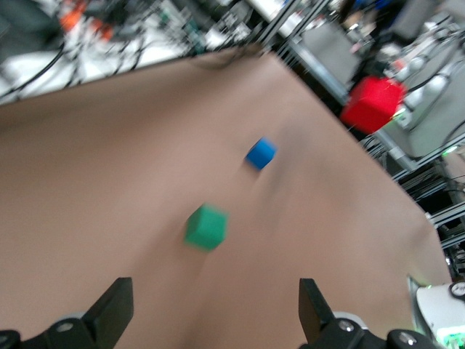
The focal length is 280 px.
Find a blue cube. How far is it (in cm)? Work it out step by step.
Pixel: (260, 154)
Endpoints: (250, 164), (272, 143)
Apparent size = sqrt((272 - 250)^2 + (164 - 143)^2) = 30 px
Physical size ≈ 7.5 cm
Depth = focal length * physical size / apparent size = 280 * 7.5 / 30 = 70.0 cm
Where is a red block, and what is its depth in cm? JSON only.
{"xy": [373, 104], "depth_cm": 31.0}
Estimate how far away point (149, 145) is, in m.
0.525
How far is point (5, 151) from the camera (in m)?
0.365
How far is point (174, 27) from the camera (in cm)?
81.7
